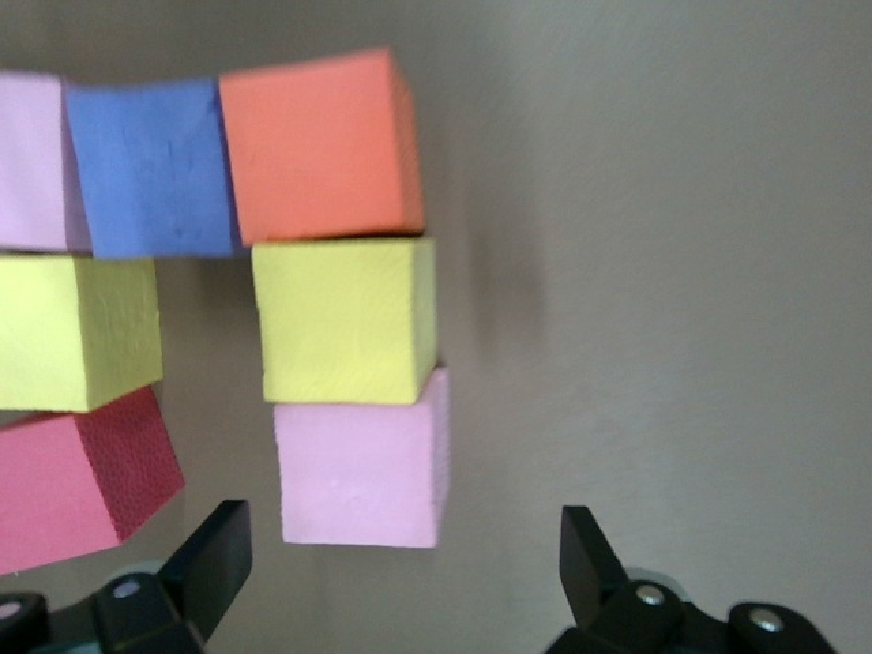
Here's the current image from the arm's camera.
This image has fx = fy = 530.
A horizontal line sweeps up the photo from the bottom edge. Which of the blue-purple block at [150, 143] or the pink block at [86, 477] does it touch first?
the pink block
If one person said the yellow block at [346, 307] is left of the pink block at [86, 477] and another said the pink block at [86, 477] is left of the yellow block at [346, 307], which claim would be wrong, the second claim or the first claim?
the first claim
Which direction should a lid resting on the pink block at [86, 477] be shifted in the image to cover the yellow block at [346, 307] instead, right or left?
right
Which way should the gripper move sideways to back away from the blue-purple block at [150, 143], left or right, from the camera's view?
right
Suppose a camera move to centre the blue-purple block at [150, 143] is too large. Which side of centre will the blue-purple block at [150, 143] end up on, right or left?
right
